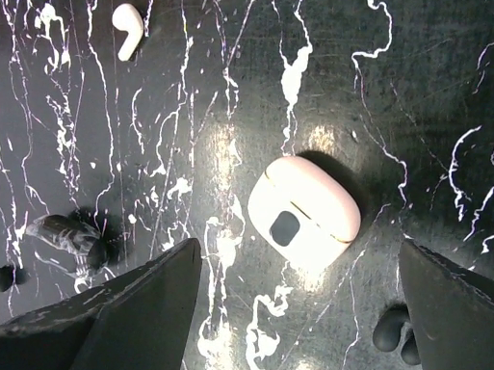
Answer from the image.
the cream charging case near 304,215/the earbud near 127,18 farther from lens: the earbud
the cream charging case near 304,215 est. width: 52 millimeters
